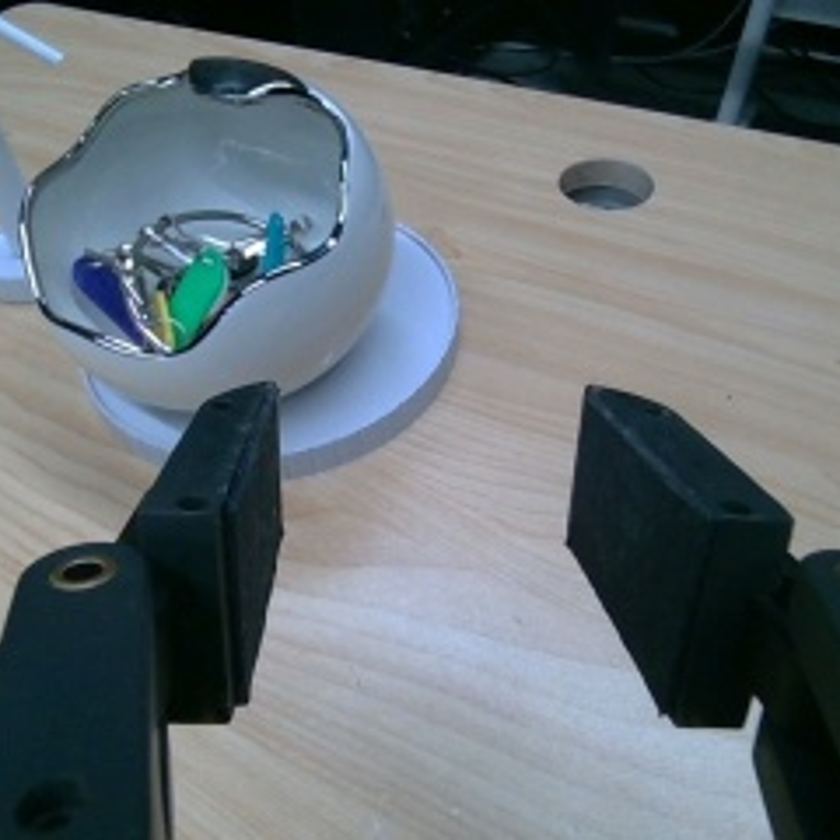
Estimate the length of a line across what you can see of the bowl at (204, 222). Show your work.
Actual size: about 13.0 cm
Edges: (41, 305), (380, 173)
Size in pixels = sqrt((380 - 41)^2 + (305 - 173)^2) = 364 px
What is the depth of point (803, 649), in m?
0.07
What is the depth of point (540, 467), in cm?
29.0
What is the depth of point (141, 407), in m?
0.31
